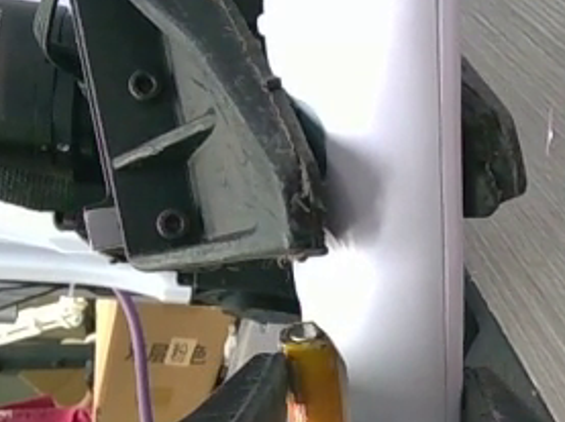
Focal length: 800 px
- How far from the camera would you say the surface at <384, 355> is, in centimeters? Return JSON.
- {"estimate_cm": 12.2}
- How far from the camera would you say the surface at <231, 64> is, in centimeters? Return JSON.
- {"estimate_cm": 12.6}
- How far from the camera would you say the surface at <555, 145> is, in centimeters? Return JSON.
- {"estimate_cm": 38.3}
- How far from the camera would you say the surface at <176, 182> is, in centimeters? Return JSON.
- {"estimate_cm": 17.3}
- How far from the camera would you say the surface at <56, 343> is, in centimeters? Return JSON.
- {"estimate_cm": 142.5}
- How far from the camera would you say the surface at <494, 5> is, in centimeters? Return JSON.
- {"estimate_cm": 45.8}
